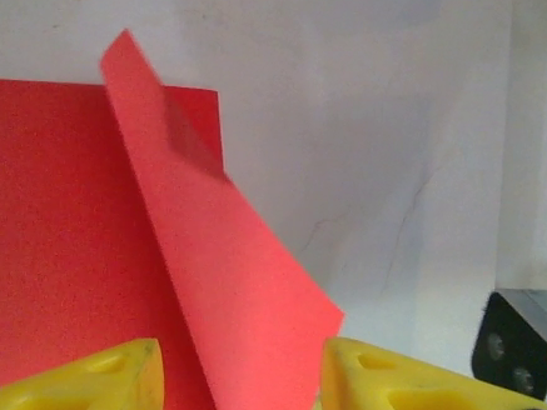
Which is further into the scene, the spot at pixel (321, 266) or the spot at pixel (204, 35)? Reply in plain English.
Of the spot at pixel (321, 266) and the spot at pixel (204, 35), the more distant from the viewpoint is the spot at pixel (321, 266).
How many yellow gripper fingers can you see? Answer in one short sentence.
I can see two yellow gripper fingers.
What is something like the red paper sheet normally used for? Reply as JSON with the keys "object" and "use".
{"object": "red paper sheet", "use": "crafts, such as folding and cutting"}
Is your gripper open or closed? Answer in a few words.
It is open.
Compared with the red paper sheet at pixel (58, 230), is the spot at pixel (512, 379) farther from the camera? True or false?
true
